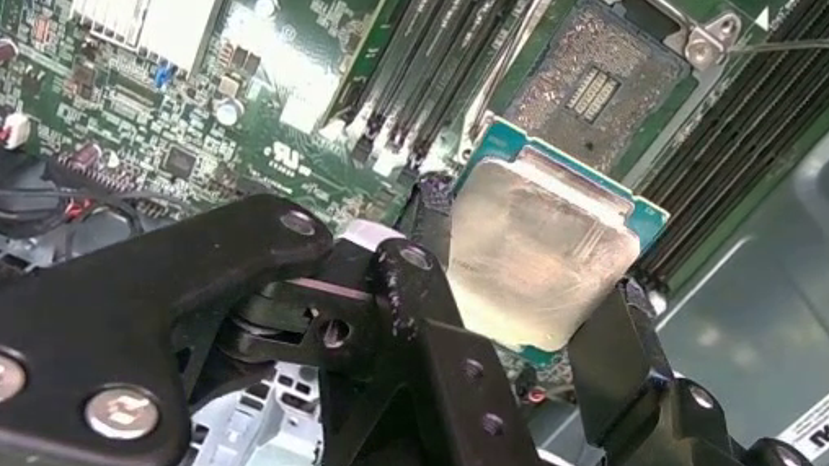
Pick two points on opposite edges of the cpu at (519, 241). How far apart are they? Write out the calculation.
True size ≈ 4.1 cm
Endpoints: (452, 204), (608, 291)
Size in pixels = sqrt((608 - 452)^2 + (291 - 204)^2) = 179 px
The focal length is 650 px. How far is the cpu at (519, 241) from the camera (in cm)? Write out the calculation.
Depth = focal length * true size / size in pixels = 650 * 4.1 / 179 = 14.9 cm
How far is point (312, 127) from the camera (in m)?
0.263
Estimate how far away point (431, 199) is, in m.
0.139
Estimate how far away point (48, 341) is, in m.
0.063
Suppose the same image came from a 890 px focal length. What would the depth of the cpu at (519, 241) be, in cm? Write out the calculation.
Depth = focal length * true size / size in pixels = 890 * 4.1 / 179 = 20.4 cm
